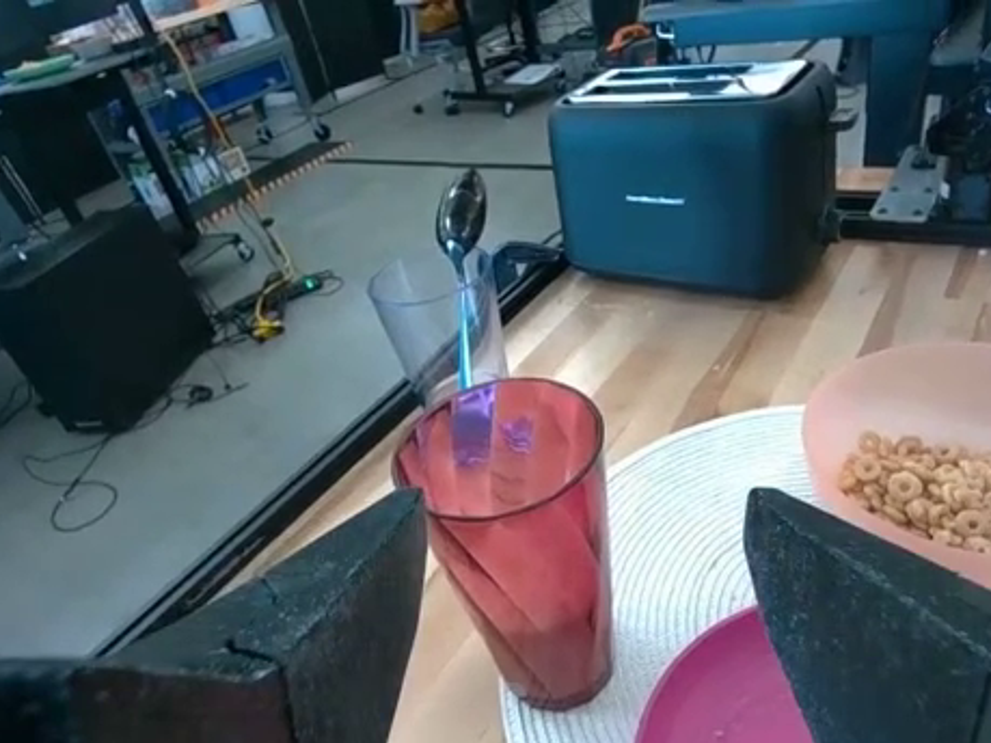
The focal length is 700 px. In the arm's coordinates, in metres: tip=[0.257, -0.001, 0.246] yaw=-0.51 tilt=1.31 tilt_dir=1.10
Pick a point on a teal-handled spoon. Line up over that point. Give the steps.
Teal-handled spoon: at (458, 240)
Spot straight below the gripper: below the image
Error right in the image ≈ -0.072 m
Error up in the image ≈ 0.387 m
Image right, in the arm's axes = (cos(yaw), sin(yaw)) = (cos(-0.51), sin(-0.51)) = (0.873, -0.488)
Image up, in the arm's axes = (-sin(yaw), cos(yaw)) = (0.488, 0.873)
Move = error right × image right + error up × image up = -0.072 × (0.873, -0.488) + 0.387 × (0.488, 0.873) = (0.126, 0.373) m
New position = tip + move = (0.257, -0.001) + (0.126, 0.373) = (0.383, 0.372) m
Distance to move = √(0.126² + 0.373²) = 0.394 m
Lined up already (within 0.02 m)? 0.394 ≥ 0.02, so no
